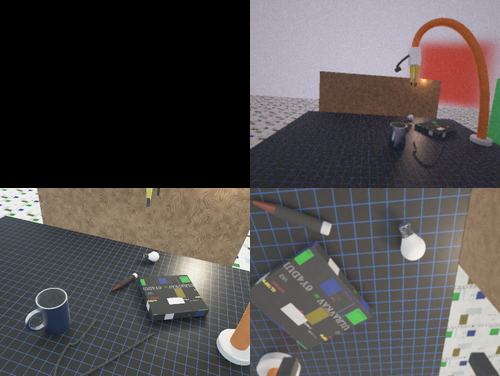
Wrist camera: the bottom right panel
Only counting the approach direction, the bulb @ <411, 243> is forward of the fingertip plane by 7.9 inches.
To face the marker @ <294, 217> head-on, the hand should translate 4.1 inches to the left and 1.5 inches up.
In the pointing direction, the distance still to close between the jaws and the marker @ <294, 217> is 8.5 inches.
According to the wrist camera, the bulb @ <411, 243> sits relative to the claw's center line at 0.2 inches up.
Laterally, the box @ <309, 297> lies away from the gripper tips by 3.9 inches to the left.
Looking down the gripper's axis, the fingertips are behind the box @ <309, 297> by 8.5 inches.
